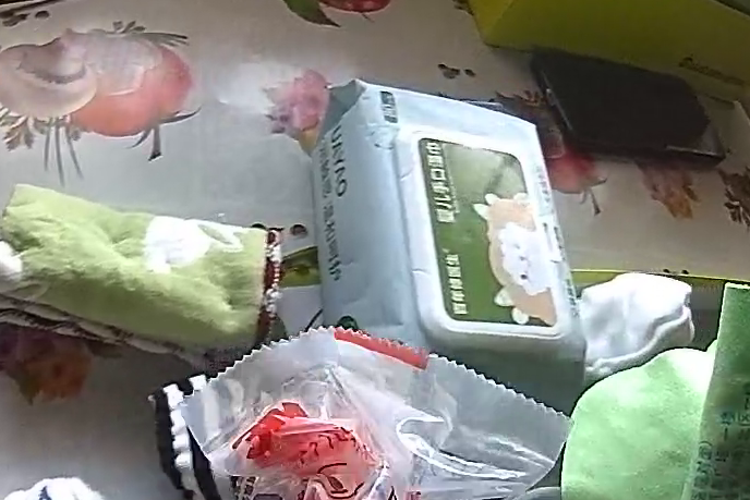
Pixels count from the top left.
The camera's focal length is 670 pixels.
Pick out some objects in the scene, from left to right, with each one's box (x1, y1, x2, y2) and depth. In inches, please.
wet wipes package: [313, 82, 584, 412], 9.5 in
black smartphone: [533, 50, 726, 164], 15.9 in

